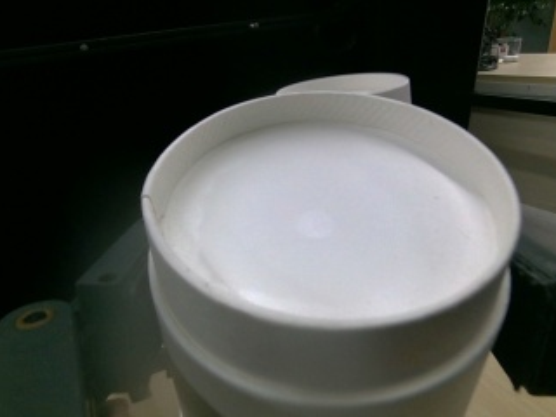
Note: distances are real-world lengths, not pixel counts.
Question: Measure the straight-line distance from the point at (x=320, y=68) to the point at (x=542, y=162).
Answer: It's about 0.87 m.

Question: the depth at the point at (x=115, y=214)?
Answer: Roughly 1.20 m from the viewpoint.

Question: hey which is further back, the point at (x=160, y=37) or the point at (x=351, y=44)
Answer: The point at (x=351, y=44), I'd say.

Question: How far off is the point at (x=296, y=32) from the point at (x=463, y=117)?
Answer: It's about 0.61 m.

